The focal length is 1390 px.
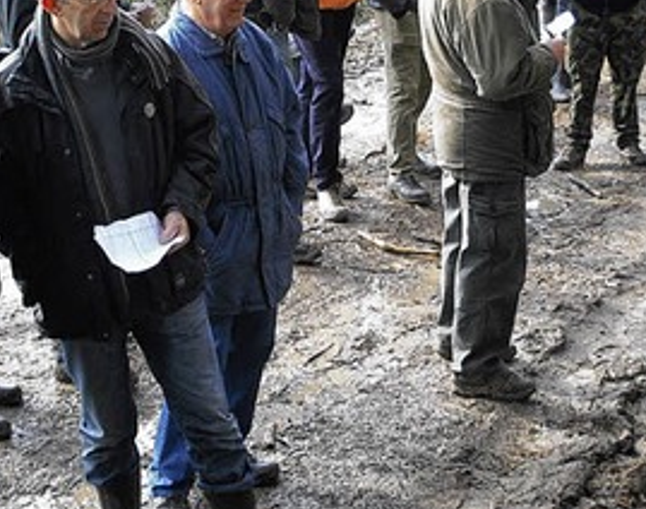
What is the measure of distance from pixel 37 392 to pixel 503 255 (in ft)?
7.27

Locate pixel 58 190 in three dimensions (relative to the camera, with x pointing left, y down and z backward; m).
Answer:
(0.85, -0.21, -4.51)

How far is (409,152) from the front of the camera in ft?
29.1

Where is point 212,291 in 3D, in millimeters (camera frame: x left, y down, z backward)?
(410, 138, -5173)

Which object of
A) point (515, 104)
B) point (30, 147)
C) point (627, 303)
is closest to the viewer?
point (30, 147)

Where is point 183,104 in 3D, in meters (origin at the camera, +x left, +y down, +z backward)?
(0.47, -0.51, -4.71)

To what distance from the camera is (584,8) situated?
942 cm

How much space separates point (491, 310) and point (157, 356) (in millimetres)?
1986

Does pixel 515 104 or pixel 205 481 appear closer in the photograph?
pixel 205 481

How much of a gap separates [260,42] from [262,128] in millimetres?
341

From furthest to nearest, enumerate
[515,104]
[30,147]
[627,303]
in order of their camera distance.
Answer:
[627,303] > [515,104] > [30,147]

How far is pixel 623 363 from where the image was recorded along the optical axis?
6.63 meters

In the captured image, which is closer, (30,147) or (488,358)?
(30,147)

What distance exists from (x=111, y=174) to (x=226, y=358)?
1139mm

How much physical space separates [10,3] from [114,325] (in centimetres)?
218

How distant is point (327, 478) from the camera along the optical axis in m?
5.70

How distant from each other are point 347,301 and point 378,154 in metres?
2.48

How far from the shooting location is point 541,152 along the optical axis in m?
6.16

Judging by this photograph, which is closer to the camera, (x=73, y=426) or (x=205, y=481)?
(x=205, y=481)

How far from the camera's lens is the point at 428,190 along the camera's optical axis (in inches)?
344

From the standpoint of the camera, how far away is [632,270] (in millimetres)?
7728

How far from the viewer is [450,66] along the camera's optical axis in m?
6.09

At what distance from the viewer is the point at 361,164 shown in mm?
9416
